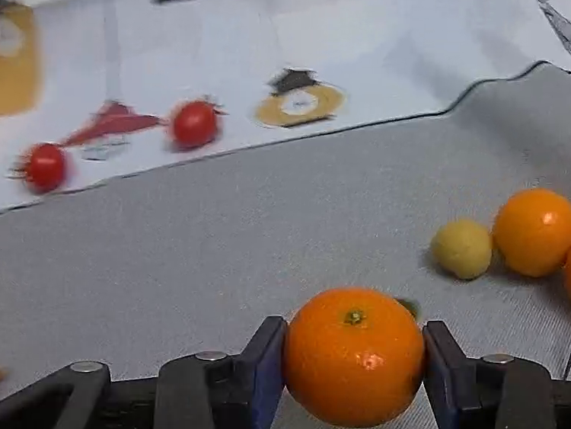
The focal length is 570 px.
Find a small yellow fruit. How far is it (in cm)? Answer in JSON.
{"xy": [461, 249], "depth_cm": 24.2}
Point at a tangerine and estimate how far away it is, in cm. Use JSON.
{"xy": [355, 337], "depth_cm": 12.2}
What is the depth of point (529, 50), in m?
0.375
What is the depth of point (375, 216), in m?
0.284
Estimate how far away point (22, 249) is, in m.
0.284
